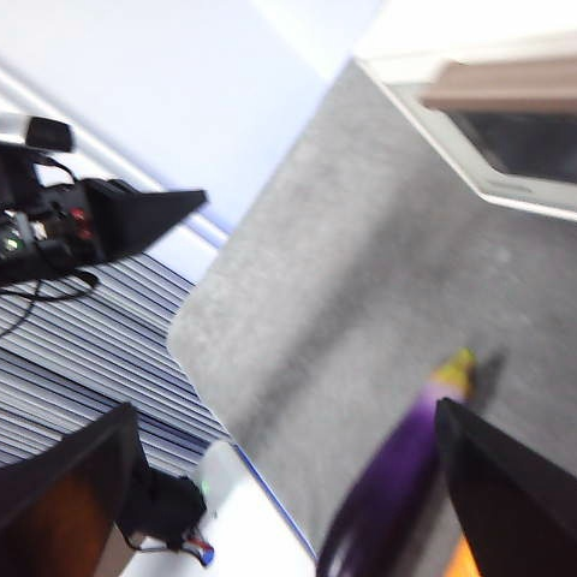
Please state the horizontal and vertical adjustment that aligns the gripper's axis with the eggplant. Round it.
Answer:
8 centimetres right, 19 centimetres down
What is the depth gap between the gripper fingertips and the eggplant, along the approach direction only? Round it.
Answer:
21 centimetres
